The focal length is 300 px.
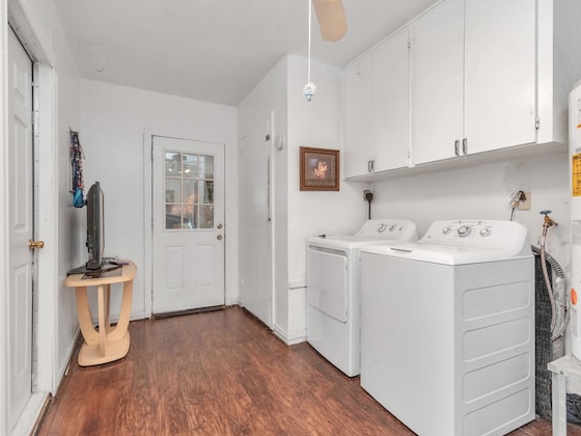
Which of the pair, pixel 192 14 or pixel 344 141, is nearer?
pixel 192 14

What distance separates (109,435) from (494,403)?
6.42 ft

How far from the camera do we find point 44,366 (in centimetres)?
187

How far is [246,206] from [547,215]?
9.08ft

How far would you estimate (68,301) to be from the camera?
94.0 inches

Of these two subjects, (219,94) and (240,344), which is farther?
(219,94)

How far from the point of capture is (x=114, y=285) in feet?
10.8

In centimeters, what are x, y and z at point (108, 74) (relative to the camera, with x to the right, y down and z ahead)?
(-181, -143, 307)

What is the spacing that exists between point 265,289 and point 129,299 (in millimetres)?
1207

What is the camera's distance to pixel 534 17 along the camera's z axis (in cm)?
141

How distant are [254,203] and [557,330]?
8.74 ft

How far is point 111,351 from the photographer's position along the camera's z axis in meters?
2.43

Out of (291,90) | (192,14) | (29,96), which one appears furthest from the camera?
(291,90)

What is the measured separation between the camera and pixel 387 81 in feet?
7.55

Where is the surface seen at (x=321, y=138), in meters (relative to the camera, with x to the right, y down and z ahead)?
(0.29, -0.74, 2.77)

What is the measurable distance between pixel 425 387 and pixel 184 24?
283 cm

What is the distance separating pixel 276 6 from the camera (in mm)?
2047

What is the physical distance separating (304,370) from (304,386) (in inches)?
8.5

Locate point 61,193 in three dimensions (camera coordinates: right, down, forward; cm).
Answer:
(-159, -17, 216)

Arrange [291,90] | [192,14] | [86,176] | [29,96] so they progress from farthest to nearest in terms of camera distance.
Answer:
[86,176] > [291,90] > [192,14] > [29,96]

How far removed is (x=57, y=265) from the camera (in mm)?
1966

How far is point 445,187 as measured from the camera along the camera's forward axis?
224 centimetres

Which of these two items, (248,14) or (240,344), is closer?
(248,14)
